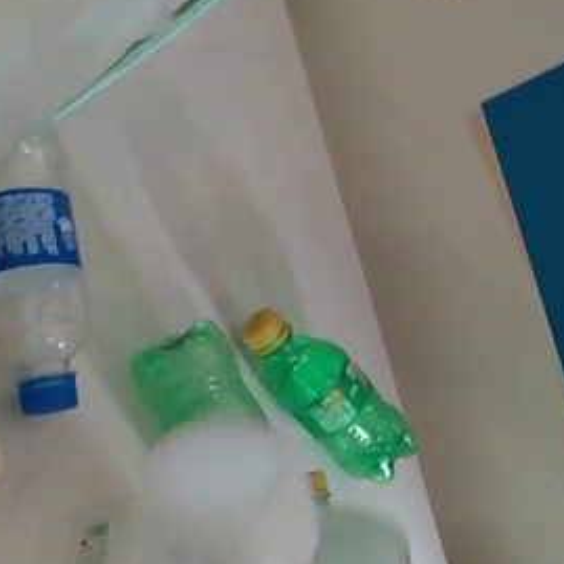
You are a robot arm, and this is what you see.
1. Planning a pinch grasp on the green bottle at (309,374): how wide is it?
5.7 cm
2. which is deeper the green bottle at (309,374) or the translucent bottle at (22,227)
The green bottle
